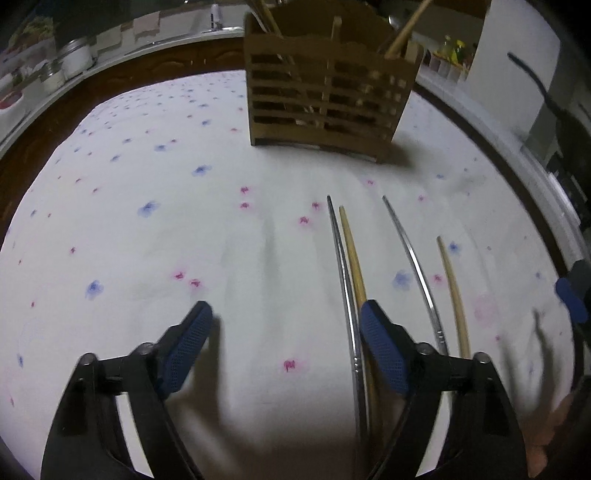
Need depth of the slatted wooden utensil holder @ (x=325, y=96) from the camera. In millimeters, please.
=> 166 millimeters, roughly.
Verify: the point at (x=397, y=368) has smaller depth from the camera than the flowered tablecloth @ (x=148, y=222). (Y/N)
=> Y
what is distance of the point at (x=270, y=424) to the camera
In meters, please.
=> 0.092 meters, roughly.
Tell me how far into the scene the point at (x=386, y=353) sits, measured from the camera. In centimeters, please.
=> 8.1 centimeters, roughly.
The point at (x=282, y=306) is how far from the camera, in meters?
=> 0.130 meters or so.
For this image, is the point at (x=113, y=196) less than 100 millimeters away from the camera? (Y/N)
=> N
